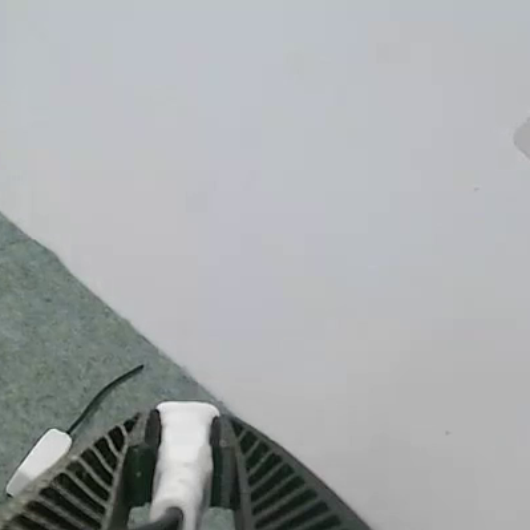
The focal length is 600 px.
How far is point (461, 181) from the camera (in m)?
0.434
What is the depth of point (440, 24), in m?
0.408
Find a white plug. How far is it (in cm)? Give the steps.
Position in the image: (183, 458)
Edges: (154, 473), (211, 477)
Size in pixels = sqrt((211 - 154)**2 + (477 - 473)**2) = 57 px
Physical size ~ 1.1 cm
Distance = focal length * physical size / size in pixels = 600 * 1.1 / 57 = 11.6 cm
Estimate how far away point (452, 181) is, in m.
0.436
